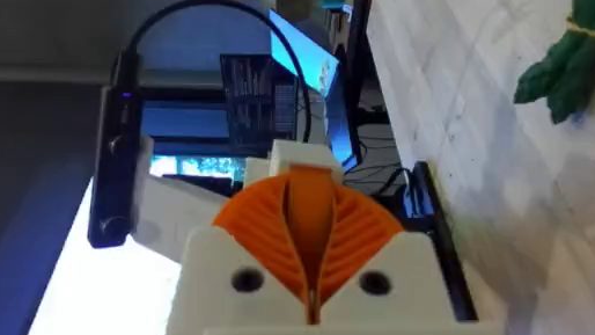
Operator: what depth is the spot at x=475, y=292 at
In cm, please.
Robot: About 35.3cm.
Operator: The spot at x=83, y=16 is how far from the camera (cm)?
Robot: 294.8cm, roughly.
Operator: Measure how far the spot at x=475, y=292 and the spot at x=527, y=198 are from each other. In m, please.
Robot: approx 0.108m
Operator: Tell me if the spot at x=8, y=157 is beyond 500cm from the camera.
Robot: nope
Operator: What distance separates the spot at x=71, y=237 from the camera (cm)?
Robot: About 246.3cm from the camera.
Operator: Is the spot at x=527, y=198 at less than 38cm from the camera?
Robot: yep
